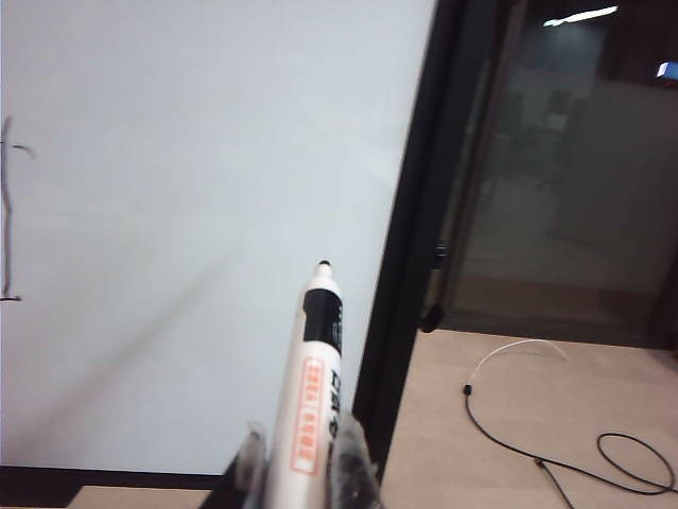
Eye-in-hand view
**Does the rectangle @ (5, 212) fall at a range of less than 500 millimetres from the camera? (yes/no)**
yes

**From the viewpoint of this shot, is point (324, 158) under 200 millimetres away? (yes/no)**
no

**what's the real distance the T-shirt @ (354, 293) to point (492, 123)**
I can't spot any T-shirt.

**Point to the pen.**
(310, 393)

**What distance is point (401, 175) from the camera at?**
Seen from the camera, point (401, 175) lies at a depth of 342 millimetres.

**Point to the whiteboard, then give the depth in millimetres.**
(192, 212), 342 millimetres

